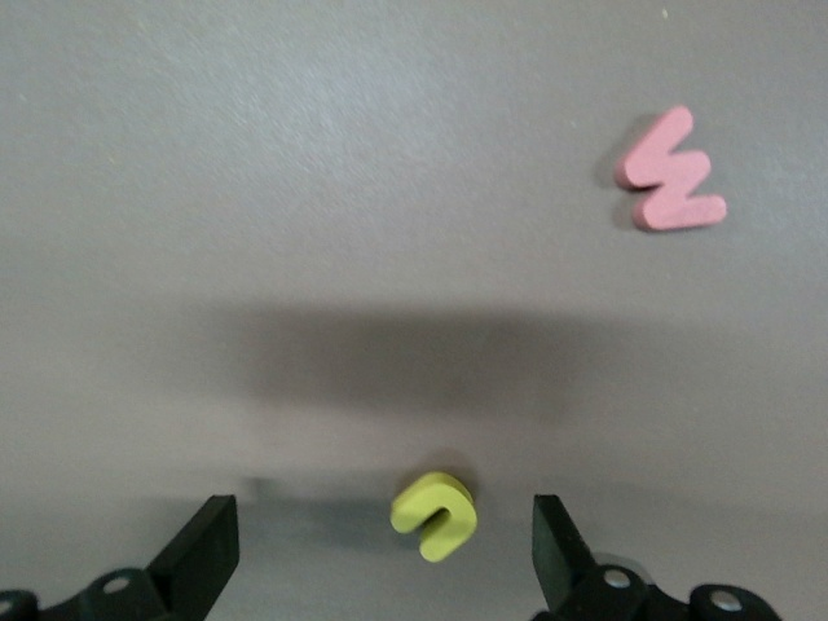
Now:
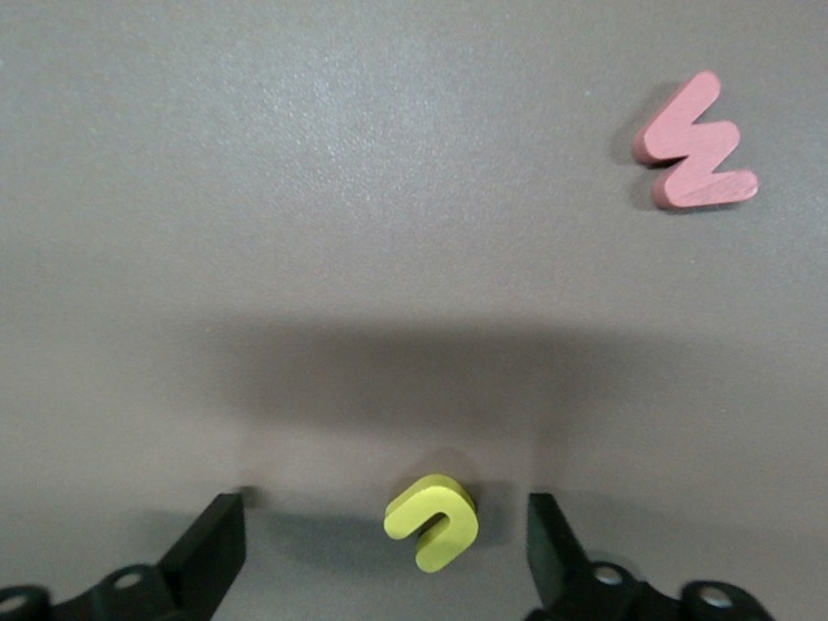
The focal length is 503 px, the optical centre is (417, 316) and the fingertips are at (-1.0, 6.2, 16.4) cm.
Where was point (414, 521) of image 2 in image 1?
[418, 517]
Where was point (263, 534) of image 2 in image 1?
[266, 519]
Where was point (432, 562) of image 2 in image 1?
[435, 552]
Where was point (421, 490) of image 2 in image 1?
[423, 488]
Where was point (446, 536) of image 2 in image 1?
[448, 528]
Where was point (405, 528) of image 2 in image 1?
[410, 523]
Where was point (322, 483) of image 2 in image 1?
[326, 474]
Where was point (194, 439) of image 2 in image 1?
[195, 429]
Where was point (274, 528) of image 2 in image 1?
[278, 513]
